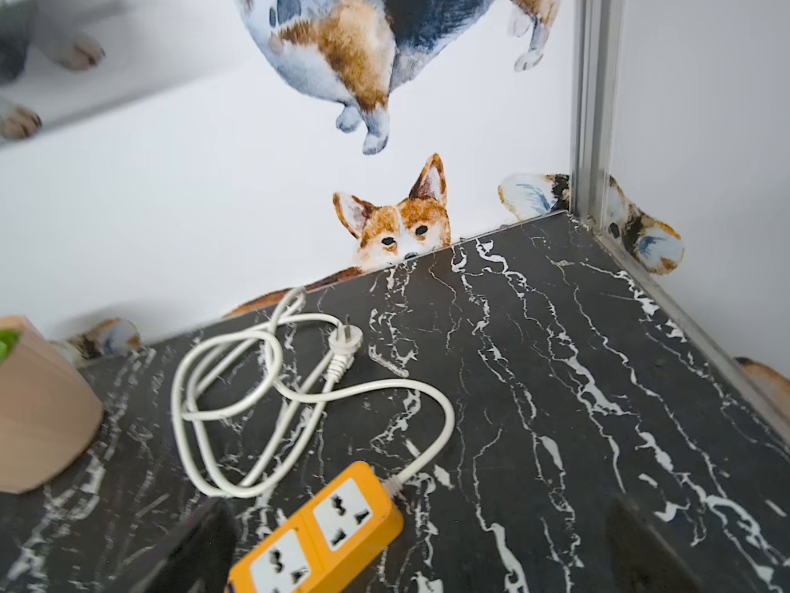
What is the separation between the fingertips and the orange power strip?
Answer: 209 millimetres
